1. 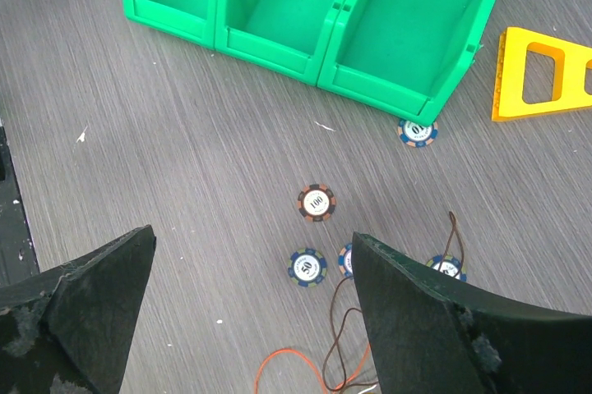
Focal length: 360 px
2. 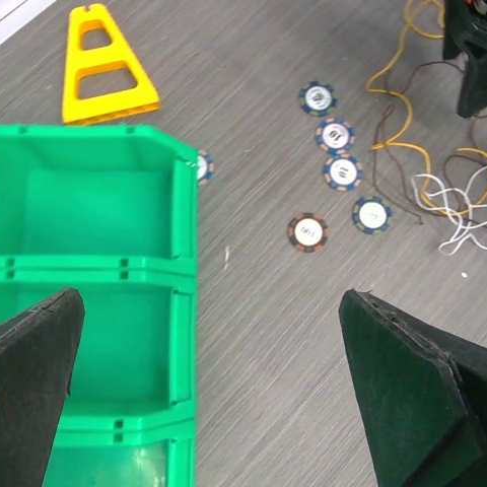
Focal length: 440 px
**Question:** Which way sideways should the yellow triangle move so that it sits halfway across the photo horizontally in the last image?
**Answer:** right

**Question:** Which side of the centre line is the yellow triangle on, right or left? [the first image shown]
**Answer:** right

